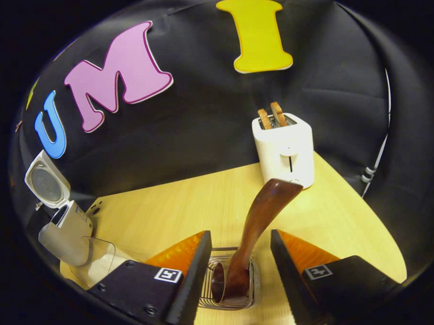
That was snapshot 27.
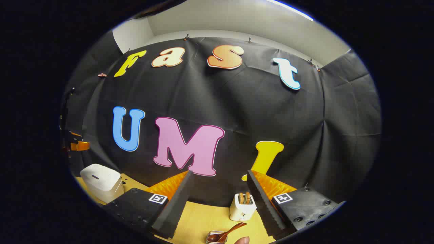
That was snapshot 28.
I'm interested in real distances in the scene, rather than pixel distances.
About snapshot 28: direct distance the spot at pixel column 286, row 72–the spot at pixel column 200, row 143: 28.4 in
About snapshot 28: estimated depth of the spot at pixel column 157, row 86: 19.7 in
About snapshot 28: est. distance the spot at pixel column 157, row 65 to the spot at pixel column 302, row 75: 39.3 in
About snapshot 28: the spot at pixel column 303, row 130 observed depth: 19.8 in
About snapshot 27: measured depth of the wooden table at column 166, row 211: 16.7 in
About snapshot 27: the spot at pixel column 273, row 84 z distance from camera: 14.2 in
